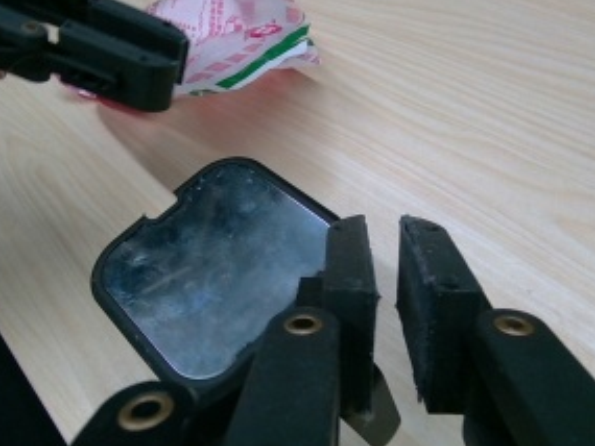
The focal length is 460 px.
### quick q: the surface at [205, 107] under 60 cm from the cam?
Yes.

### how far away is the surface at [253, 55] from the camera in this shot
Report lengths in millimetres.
Close to 265 mm.

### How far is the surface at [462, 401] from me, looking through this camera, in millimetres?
That's 73 mm.

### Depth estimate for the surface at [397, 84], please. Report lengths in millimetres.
Around 310 mm.

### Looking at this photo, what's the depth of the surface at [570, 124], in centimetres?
Roughly 26.0 cm.

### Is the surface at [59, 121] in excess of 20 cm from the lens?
Yes.

